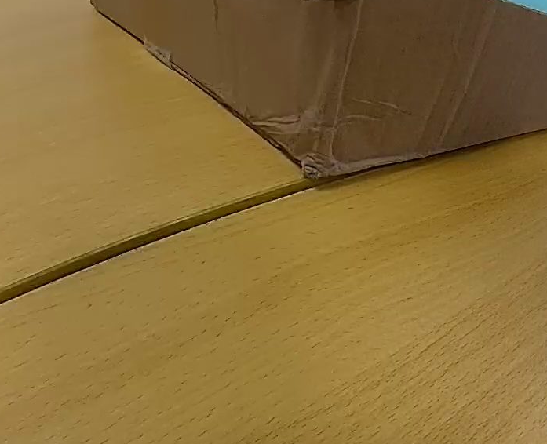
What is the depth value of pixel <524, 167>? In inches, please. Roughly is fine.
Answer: 11 in
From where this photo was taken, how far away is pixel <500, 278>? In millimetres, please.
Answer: 200 mm
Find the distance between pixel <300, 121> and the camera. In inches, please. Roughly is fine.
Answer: 8 in
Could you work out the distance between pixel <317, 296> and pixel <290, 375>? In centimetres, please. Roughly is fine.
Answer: 4 cm
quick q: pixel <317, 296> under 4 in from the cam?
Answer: no
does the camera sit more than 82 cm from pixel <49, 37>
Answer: no
